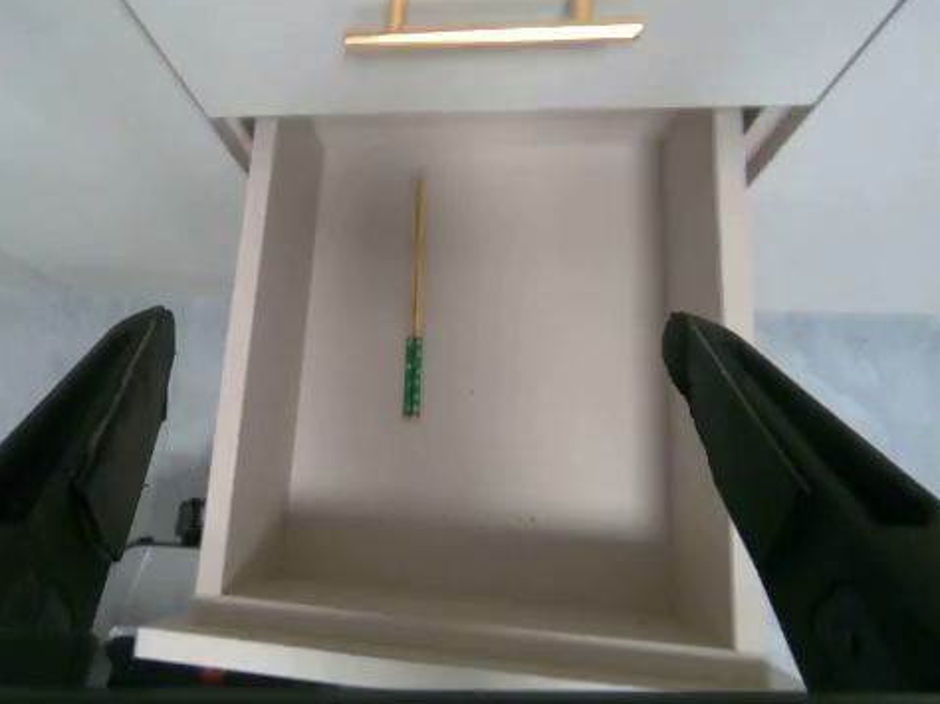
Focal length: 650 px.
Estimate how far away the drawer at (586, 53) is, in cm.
37.3
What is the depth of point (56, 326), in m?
1.122
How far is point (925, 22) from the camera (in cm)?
32.6
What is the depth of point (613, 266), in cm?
60.5
